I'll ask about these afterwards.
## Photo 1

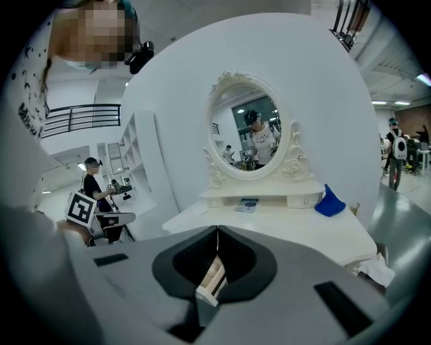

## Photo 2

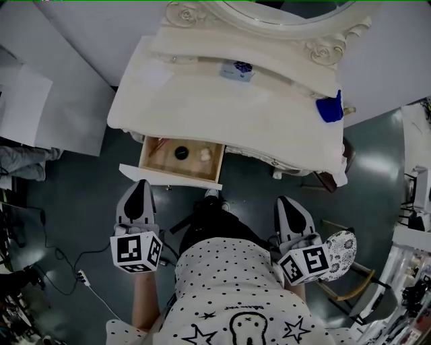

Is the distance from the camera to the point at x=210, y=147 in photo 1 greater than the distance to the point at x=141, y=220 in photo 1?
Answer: No.
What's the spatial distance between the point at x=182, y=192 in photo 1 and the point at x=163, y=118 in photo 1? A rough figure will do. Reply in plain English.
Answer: The point at x=182, y=192 in photo 1 and the point at x=163, y=118 in photo 1 sit about 35 inches from each other.
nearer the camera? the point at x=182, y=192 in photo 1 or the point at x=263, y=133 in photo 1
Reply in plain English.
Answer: Between the point at x=182, y=192 in photo 1 and the point at x=263, y=133 in photo 1, the one more in the foreground is the point at x=263, y=133 in photo 1.
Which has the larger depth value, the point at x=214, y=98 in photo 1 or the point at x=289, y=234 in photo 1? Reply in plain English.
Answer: From the camera's viewpoint, the farther of the point at x=214, y=98 in photo 1 and the point at x=289, y=234 in photo 1 is the point at x=214, y=98 in photo 1.
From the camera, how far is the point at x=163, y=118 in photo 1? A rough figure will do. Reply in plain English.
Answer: From the lens, the point at x=163, y=118 in photo 1 is about 40 inches away.
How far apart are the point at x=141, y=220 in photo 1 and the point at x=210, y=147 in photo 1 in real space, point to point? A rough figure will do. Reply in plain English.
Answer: Straight-line distance, the point at x=141, y=220 in photo 1 to the point at x=210, y=147 in photo 1: 39 inches.
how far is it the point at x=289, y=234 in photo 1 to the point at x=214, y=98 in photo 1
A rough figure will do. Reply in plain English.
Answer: The Euclidean distance from the point at x=289, y=234 in photo 1 to the point at x=214, y=98 in photo 1 measures 34 inches.
